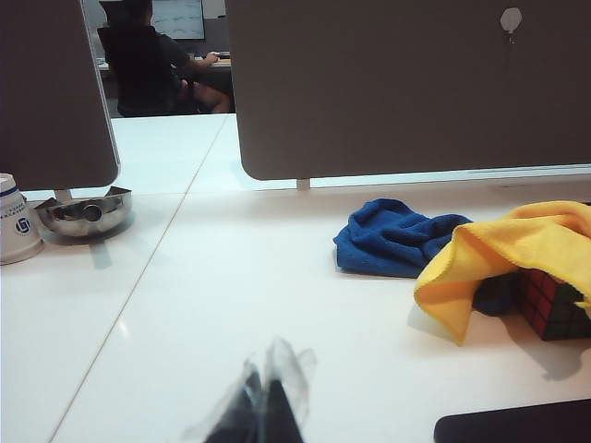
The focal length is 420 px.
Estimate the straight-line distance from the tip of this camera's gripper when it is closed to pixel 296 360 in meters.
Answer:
0.27

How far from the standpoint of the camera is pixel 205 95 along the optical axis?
341.9 cm

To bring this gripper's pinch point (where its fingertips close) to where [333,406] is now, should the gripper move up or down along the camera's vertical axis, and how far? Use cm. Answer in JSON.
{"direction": "down", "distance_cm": 9.6}

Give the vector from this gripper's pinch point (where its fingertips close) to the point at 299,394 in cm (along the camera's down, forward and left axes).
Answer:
(9.2, 22.1, -0.6)

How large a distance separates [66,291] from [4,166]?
327 mm

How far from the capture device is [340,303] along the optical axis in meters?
0.42

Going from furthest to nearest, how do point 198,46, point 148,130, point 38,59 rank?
point 198,46
point 148,130
point 38,59

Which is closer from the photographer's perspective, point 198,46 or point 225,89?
point 225,89

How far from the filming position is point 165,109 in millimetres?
3114

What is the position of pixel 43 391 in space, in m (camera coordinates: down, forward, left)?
(0.132, 0.328, 0.203)

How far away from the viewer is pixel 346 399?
1.020 ft

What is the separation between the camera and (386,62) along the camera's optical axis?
0.63 m

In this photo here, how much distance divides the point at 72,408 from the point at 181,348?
90 millimetres

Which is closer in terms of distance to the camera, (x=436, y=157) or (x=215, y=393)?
(x=215, y=393)

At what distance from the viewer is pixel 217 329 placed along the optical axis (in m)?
0.39

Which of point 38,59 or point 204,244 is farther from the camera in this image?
point 38,59

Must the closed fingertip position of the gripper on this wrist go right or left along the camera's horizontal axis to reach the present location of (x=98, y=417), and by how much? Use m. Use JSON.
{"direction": "left", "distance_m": 0.139}

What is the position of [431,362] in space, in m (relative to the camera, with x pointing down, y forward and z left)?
(0.114, 0.342, -0.104)

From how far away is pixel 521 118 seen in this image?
2.225ft

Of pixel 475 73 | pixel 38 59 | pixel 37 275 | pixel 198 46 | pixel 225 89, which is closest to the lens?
pixel 37 275

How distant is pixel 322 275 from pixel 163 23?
12.157ft

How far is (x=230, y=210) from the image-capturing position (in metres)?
0.64

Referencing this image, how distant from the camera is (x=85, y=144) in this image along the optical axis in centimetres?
64.8

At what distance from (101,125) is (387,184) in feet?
1.53

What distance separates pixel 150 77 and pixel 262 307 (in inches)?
117.58

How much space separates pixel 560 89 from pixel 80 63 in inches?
28.45

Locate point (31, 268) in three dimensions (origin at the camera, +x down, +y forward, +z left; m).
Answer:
(0.054, 0.503, 0.324)
